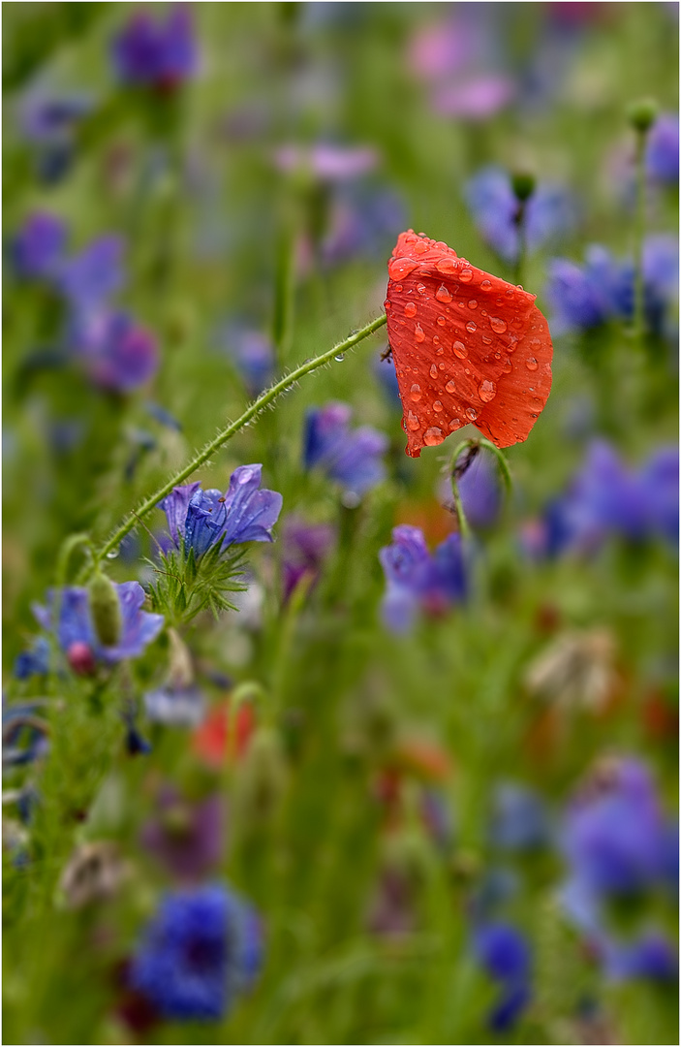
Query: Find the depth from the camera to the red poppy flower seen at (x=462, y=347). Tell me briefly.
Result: Roughly 11.8 inches from the viewpoint.
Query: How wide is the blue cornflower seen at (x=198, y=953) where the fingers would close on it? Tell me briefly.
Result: About 1.5 inches, judging by the image.
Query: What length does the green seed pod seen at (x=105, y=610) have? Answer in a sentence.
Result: I'd say 0.6 inches.
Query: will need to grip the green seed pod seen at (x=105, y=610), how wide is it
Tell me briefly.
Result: 0.2 inches, roughly.
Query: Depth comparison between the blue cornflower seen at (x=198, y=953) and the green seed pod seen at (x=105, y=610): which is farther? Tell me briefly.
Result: The blue cornflower.
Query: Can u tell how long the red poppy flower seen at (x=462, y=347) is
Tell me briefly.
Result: Maybe 1.7 inches.
